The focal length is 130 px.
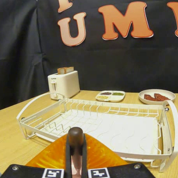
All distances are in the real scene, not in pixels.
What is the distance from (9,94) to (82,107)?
0.710 metres

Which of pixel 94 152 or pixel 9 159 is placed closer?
pixel 94 152

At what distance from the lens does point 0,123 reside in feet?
1.354

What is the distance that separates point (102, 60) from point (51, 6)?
30.03 inches

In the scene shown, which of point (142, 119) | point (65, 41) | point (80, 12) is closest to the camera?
point (142, 119)

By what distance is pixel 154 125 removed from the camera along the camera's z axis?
346mm

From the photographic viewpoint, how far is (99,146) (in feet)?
0.377

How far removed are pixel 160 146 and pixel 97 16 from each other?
2.973 ft

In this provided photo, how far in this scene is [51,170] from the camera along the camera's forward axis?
0.065 metres

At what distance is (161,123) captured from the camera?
0.323m

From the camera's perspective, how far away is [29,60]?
1.003 metres

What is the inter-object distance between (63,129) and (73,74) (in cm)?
42.5

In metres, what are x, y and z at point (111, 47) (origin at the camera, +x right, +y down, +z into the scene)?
(0.154, -0.308, 0.791)

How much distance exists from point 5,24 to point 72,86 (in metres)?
0.853

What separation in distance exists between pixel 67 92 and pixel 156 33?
66.6 centimetres

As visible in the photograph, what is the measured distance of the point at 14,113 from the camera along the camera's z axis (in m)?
0.523

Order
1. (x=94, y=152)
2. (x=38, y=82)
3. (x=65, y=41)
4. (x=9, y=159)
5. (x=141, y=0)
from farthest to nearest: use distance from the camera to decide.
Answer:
(x=38, y=82) → (x=65, y=41) → (x=141, y=0) → (x=9, y=159) → (x=94, y=152)

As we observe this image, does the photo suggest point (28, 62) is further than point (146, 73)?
Yes

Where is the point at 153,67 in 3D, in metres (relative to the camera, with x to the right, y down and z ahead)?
(0.399, -0.140, 0.702)

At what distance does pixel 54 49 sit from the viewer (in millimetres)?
1022

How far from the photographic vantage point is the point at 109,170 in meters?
0.068

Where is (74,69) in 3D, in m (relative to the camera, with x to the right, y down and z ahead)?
(-0.108, -0.173, 0.977)
